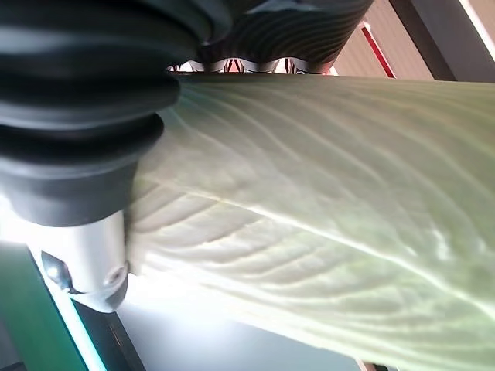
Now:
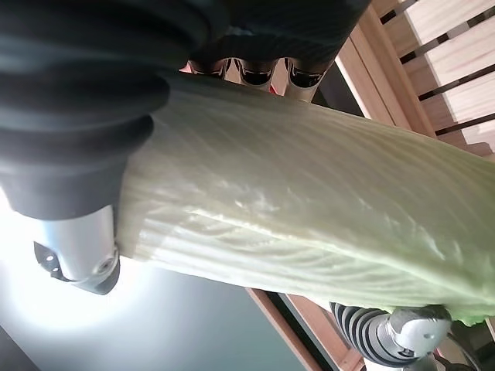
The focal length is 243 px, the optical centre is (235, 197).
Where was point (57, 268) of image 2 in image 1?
on the gripper
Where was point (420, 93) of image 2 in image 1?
out of view
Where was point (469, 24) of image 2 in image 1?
out of view
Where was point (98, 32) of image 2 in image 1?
on the gripper
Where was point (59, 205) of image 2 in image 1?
on the gripper
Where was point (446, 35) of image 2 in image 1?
out of view
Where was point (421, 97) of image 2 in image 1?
out of view
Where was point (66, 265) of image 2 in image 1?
on the gripper
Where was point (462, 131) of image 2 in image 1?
out of view
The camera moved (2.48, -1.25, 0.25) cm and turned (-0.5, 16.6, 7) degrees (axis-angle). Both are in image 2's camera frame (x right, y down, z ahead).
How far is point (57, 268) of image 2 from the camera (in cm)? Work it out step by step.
Match in image 1: it moves with the camera, so can't triangulate
Depth ~ 7.9 cm
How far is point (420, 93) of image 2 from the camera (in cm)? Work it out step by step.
Match in image 1: out of view, so can't triangulate
Depth ~ 46.6 cm
